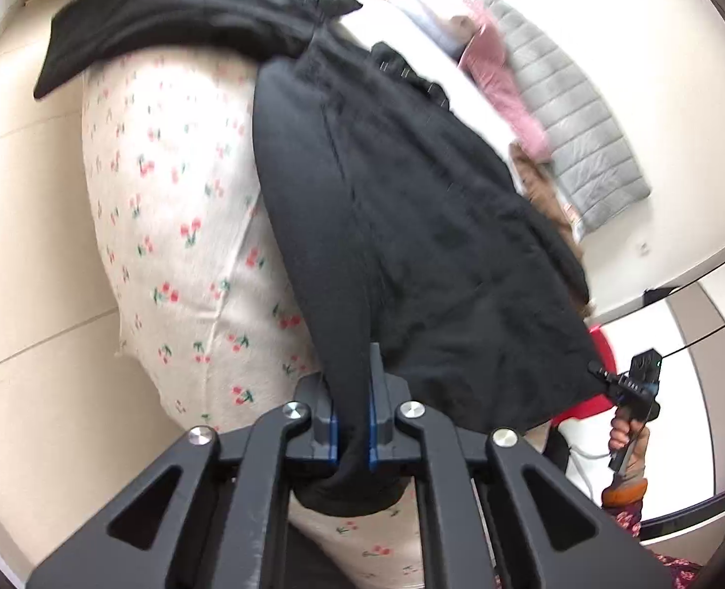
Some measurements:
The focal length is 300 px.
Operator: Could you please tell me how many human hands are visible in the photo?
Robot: There is one human hand visible.
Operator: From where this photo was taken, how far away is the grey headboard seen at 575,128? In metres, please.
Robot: About 1.290 m.
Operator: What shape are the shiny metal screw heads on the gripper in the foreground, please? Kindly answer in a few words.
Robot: Round.
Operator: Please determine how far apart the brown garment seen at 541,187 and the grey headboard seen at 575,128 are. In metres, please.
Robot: About 1.127 m.
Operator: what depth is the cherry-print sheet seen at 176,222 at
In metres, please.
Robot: About 0.150 m.
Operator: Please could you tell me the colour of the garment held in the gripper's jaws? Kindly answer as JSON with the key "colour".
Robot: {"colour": "black"}
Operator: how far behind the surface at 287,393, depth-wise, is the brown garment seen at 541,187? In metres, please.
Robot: About 0.620 m.
